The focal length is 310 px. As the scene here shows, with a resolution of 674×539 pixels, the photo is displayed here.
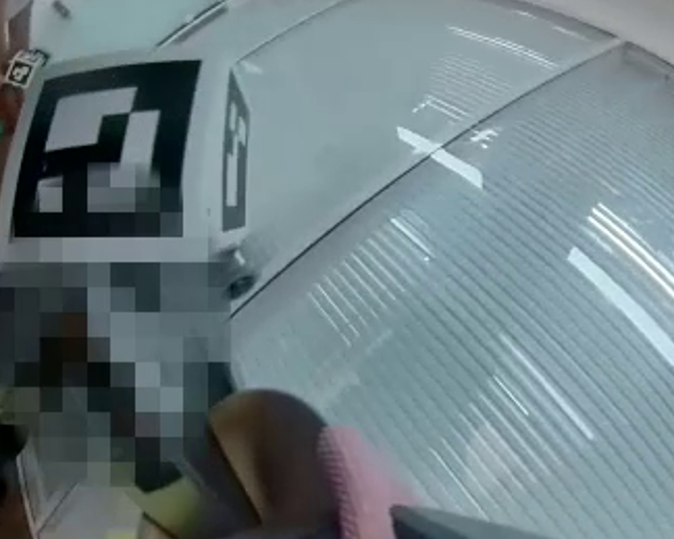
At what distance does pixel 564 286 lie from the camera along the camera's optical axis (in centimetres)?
42.8

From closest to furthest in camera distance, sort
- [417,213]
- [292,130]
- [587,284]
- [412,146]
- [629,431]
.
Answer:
[629,431] < [587,284] < [417,213] < [412,146] < [292,130]

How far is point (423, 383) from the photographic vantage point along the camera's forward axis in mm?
435

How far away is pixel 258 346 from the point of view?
1.850 feet

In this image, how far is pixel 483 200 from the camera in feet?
1.805

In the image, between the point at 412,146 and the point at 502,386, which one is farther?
the point at 412,146

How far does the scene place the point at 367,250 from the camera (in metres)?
0.578

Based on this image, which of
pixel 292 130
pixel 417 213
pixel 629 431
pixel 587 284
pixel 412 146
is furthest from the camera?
pixel 292 130

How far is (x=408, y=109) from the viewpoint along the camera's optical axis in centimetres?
73.7

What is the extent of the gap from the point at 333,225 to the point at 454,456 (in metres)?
0.465

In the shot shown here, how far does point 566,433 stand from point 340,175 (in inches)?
25.15

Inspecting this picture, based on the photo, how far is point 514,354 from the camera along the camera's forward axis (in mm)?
407

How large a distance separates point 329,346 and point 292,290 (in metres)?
0.138

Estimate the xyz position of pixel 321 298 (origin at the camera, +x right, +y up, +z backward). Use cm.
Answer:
(-2.8, -5.1, -56.4)

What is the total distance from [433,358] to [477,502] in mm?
225

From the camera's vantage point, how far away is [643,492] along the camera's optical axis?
0.238 meters

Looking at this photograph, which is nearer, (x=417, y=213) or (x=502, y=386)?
(x=502, y=386)

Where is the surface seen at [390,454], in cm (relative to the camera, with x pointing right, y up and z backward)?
(7.5, -27.1, -40.2)

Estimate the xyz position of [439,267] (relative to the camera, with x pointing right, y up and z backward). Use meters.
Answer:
(0.172, 0.008, -0.516)

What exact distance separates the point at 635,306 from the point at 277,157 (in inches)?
32.22

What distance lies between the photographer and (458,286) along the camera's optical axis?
48.9cm

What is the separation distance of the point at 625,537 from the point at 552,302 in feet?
1.232

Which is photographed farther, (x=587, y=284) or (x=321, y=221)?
(x=321, y=221)
